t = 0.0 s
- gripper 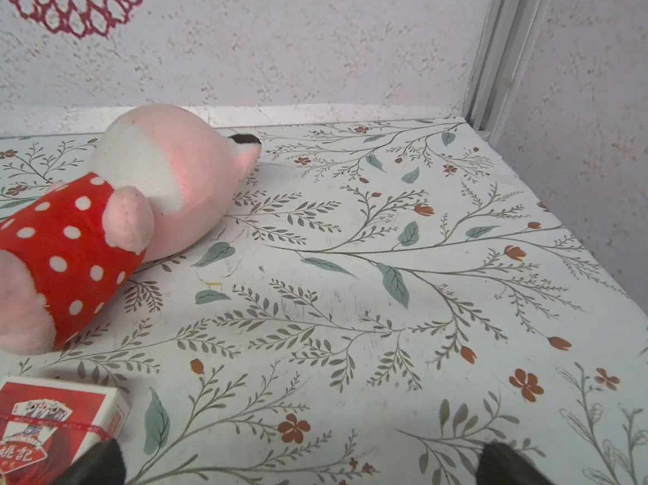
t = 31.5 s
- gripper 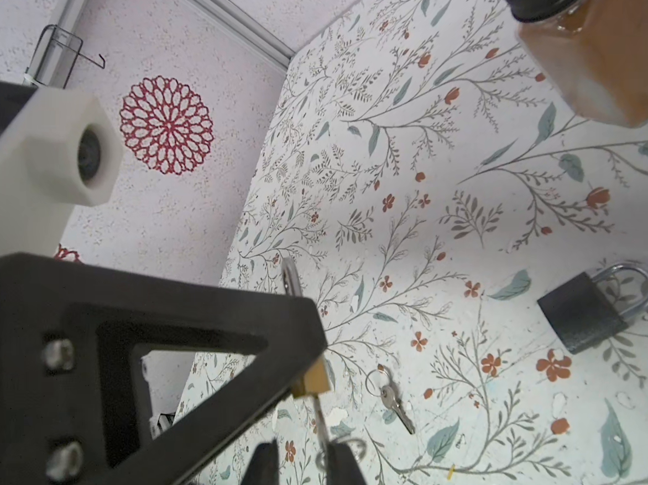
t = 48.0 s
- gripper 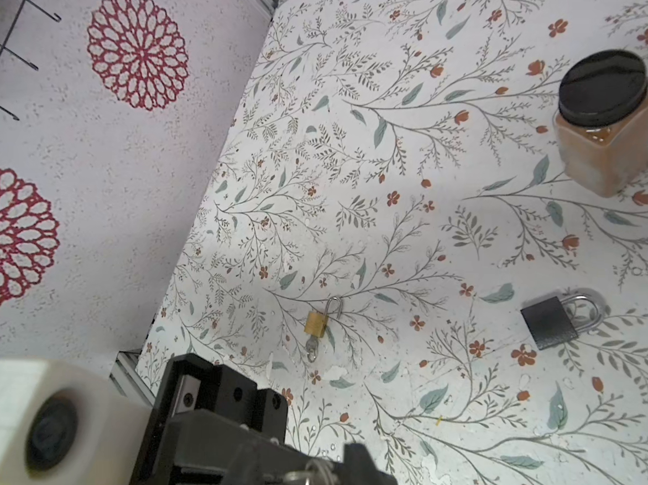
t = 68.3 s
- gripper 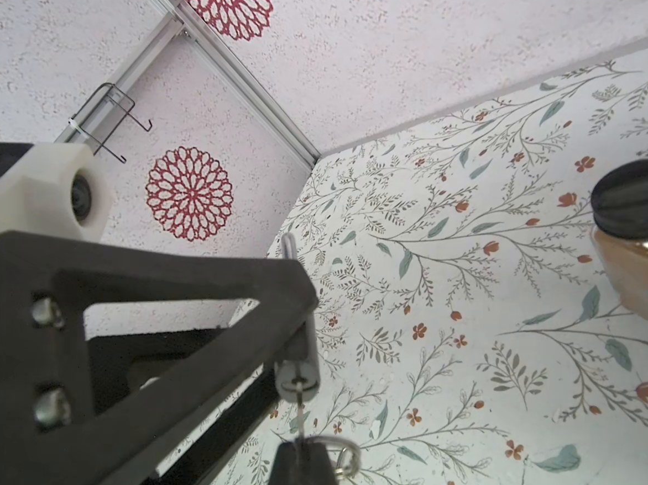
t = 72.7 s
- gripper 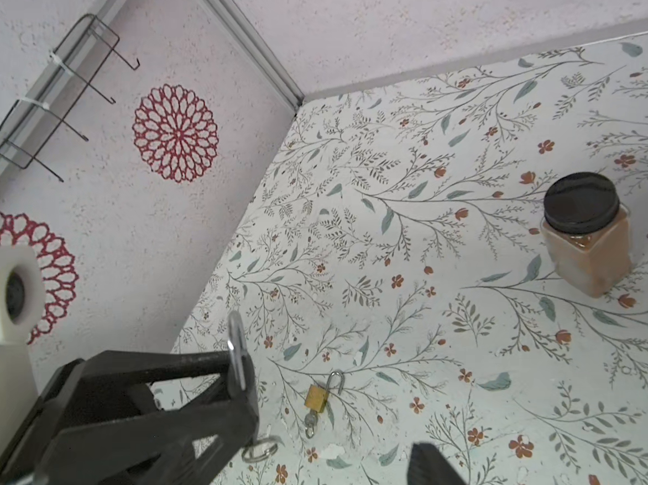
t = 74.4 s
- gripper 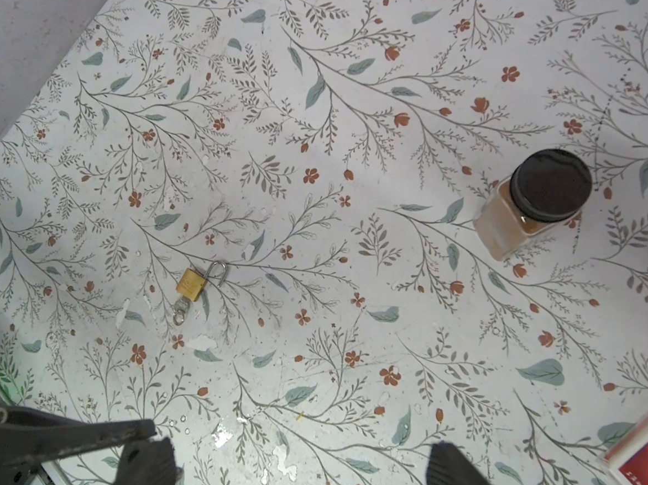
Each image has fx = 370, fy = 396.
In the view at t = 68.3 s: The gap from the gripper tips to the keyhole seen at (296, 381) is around 2 cm.
